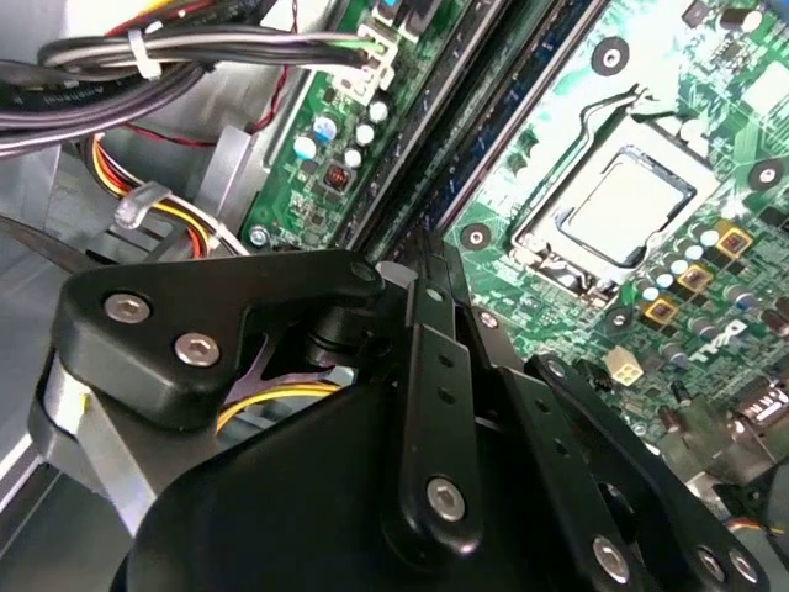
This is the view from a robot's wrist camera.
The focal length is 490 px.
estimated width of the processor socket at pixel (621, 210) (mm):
65
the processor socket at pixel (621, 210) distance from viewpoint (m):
0.18
